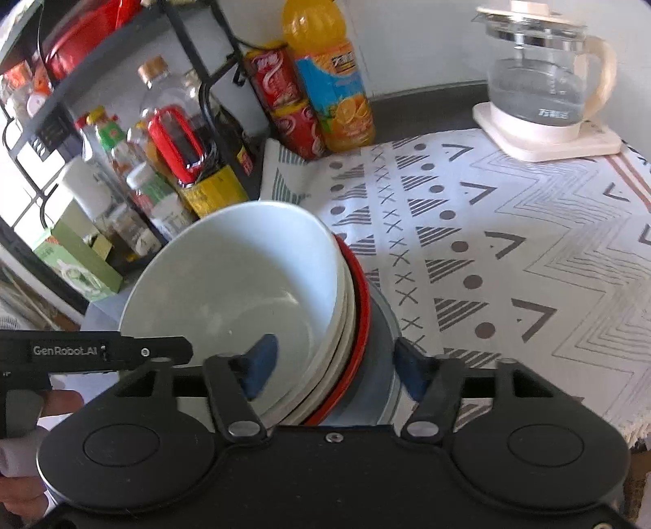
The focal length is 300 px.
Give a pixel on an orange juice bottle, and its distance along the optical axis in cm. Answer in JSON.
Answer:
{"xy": [334, 94], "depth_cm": 36.9}

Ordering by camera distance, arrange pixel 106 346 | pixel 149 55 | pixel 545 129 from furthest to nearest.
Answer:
pixel 149 55 > pixel 545 129 > pixel 106 346

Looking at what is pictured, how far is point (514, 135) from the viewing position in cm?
33.4

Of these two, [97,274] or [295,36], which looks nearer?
[295,36]

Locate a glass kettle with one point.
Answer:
(536, 81)

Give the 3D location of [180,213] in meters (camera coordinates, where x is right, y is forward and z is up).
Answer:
(-0.230, 0.402, 0.084)

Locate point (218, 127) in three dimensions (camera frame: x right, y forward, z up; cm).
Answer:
(-12.4, 27.9, 15.1)

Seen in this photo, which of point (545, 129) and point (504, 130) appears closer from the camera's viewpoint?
point (545, 129)

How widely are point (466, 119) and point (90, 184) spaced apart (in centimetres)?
61.8

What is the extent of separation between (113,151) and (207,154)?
7.00 inches

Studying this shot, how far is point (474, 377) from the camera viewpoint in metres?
0.077

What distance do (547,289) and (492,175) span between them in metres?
0.172

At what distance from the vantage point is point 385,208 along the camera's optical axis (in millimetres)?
353

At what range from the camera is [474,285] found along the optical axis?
0.857 feet

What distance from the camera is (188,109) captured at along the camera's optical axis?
0.953ft

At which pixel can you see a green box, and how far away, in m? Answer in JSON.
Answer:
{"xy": [77, 268], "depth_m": 0.369}

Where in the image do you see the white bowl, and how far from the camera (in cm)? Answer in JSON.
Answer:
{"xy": [236, 293], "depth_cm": 20.2}

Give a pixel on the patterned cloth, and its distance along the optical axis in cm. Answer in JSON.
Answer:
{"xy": [488, 243], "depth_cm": 28.2}

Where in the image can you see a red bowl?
(361, 293)

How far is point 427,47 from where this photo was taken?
0.384 meters

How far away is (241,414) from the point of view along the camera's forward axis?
6.1cm

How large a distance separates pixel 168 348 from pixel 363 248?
0.745ft

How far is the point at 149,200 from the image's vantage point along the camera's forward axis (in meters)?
0.377
